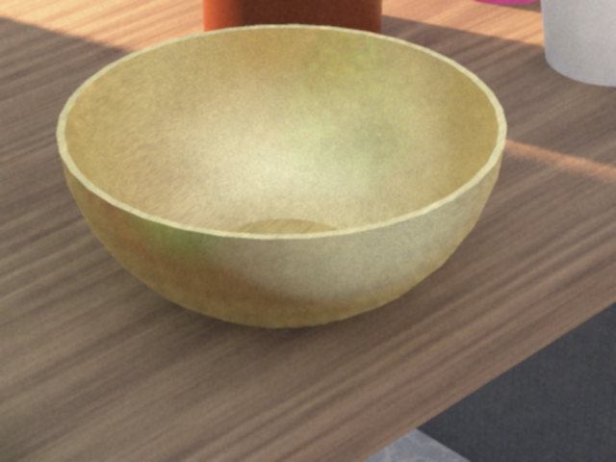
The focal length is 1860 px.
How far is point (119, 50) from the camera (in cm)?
93.2
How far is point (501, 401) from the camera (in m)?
2.008
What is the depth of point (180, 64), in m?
0.786
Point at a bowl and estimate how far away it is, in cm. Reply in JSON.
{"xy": [282, 168], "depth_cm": 79.9}
